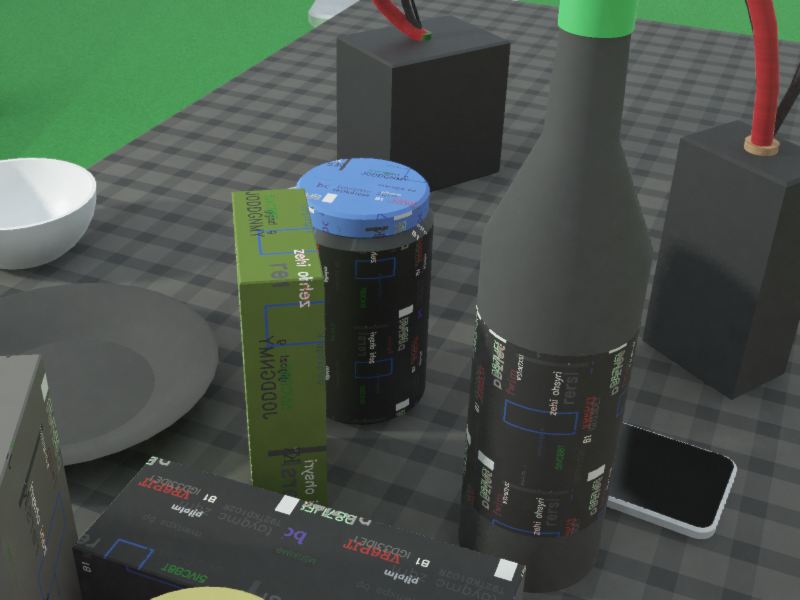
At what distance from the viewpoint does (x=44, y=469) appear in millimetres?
418

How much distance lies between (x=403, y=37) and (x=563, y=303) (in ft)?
1.66

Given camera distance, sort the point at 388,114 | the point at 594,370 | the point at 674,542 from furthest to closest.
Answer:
the point at 388,114
the point at 674,542
the point at 594,370

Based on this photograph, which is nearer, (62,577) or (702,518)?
(62,577)

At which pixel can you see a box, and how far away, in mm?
(282, 342), 475 mm

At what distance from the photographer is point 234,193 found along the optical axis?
20.74 inches

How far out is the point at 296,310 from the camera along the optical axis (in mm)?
467

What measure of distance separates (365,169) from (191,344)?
0.567 feet

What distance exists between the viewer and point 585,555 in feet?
1.73

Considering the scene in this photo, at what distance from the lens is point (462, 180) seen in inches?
36.38

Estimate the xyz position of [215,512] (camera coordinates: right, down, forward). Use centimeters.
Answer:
(-8.6, 9.9, 48.0)

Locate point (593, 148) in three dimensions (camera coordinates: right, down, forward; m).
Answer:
(0.079, -0.062, 0.418)

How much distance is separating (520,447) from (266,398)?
0.12m

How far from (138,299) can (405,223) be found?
0.784ft

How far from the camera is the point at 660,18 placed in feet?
12.18

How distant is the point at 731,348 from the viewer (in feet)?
2.14

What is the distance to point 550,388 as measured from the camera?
1.500 ft

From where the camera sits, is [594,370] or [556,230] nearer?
[556,230]
